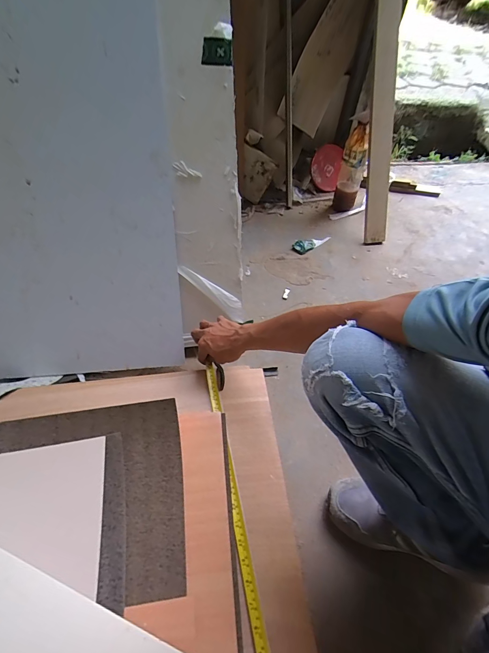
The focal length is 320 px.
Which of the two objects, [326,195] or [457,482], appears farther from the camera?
[326,195]

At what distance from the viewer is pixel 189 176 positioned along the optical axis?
70.5 centimetres

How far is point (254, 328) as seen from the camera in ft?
1.880

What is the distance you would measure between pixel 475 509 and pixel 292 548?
0.926 feet

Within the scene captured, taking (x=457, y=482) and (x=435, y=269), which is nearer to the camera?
(x=457, y=482)

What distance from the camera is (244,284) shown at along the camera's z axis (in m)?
0.976

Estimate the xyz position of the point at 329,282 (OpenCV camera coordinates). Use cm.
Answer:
(26.3, -13.6, 100.0)

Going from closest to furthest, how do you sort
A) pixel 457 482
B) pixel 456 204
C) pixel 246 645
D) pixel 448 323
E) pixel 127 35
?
pixel 448 323 → pixel 457 482 → pixel 246 645 → pixel 127 35 → pixel 456 204

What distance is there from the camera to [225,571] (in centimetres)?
47.4

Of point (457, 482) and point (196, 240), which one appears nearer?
point (457, 482)

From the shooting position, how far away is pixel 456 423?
339 mm

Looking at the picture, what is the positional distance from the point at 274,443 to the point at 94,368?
0.445 metres

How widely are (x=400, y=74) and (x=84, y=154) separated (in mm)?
1926

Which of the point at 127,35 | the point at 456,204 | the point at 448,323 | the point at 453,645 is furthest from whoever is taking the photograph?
the point at 456,204

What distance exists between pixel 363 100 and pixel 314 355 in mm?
1281

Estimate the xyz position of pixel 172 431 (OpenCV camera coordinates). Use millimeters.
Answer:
(-126, 183, 558)

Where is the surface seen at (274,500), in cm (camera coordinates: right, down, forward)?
(5.2, 29.7, 55.1)

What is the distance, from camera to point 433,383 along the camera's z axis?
0.341 meters

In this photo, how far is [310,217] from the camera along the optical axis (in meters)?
1.249

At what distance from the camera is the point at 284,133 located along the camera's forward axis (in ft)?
3.842

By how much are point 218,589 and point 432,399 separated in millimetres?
399

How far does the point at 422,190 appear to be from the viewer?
52.65 inches

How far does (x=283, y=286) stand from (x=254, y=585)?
2.353ft
